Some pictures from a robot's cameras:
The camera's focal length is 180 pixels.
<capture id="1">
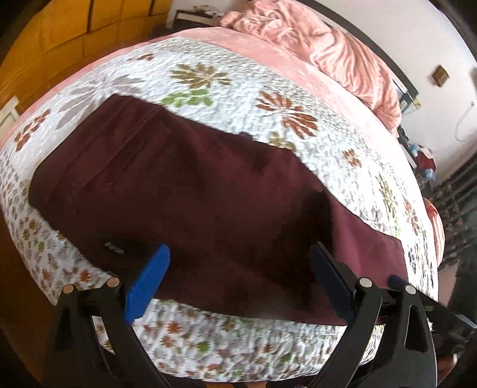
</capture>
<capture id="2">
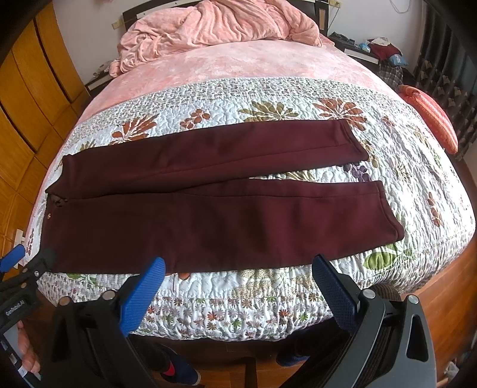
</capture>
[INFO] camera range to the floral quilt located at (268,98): 17.3 in
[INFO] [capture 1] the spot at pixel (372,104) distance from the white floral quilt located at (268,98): 47.3 in
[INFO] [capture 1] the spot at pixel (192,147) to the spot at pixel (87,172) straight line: 5.0 in
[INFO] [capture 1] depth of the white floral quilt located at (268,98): 14.5 in
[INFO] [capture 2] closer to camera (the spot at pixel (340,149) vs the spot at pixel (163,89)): the spot at pixel (340,149)
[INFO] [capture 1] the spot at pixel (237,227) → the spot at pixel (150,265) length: 4.4 in
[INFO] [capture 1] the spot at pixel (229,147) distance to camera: 8.9 in
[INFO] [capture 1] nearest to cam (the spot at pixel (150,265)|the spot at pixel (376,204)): the spot at pixel (150,265)
